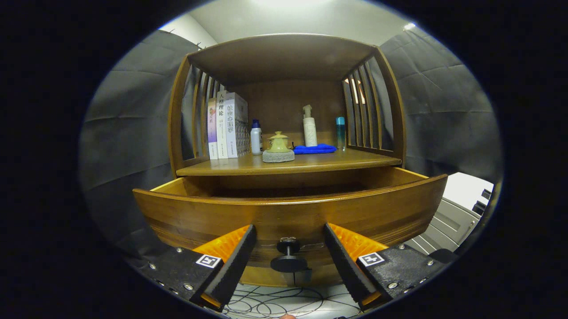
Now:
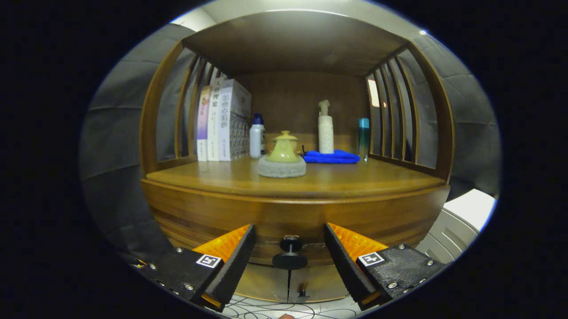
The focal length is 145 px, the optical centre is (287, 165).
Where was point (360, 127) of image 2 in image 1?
[337, 124]
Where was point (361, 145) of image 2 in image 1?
[339, 138]
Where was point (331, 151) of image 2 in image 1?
[314, 145]
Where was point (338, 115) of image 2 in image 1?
[320, 116]
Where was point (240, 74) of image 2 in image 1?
[237, 85]
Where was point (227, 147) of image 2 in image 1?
[234, 147]
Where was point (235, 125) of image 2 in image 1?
[239, 129]
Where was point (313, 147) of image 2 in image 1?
[300, 143]
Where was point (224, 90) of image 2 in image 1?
[227, 102]
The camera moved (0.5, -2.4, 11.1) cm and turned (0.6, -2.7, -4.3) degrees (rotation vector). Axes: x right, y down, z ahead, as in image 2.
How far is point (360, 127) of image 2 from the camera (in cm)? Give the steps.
In image 1: (337, 124)
Lens distortion: too large to triangulate
Estimated depth ≈ 37.1 cm
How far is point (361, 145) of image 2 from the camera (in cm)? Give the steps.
In image 1: (339, 138)
Lens distortion: too large to triangulate
Estimated depth ≈ 38.4 cm
